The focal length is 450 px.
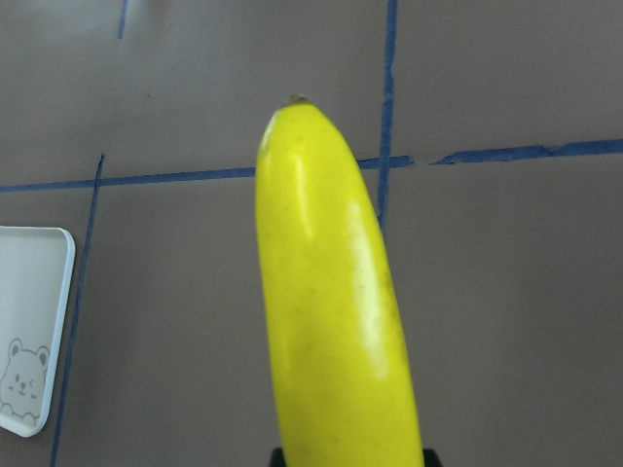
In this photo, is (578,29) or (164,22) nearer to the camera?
(578,29)

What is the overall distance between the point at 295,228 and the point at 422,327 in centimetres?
26.2

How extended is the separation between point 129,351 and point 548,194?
454 millimetres

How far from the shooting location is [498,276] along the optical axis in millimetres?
335

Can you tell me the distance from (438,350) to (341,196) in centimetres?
25.9

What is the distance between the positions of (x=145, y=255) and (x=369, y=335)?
0.463 meters

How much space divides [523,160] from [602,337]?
0.135 meters

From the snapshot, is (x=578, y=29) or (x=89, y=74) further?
(x=89, y=74)

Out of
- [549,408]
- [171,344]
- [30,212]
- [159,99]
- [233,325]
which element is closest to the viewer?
[549,408]

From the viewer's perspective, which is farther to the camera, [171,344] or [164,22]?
[164,22]

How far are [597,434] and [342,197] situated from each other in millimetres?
279

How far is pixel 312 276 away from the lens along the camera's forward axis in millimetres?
118

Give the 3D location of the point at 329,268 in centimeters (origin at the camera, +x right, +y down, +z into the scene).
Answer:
(0.4, 0.9, 11.8)

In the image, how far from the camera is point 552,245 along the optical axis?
1.054 ft

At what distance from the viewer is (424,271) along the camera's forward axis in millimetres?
363

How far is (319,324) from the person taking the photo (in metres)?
0.114

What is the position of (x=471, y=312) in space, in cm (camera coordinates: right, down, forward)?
(12.0, 6.1, 34.0)

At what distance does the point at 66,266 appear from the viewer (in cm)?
58.2

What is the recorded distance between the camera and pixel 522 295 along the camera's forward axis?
326 millimetres

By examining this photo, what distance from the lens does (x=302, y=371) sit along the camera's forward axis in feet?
0.374

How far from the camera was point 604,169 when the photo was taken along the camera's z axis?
0.313 meters

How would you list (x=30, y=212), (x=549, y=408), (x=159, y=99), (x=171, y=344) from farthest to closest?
(x=30, y=212) > (x=159, y=99) > (x=171, y=344) > (x=549, y=408)

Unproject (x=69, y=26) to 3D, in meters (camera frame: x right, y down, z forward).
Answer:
(-0.378, -0.319, 0.697)
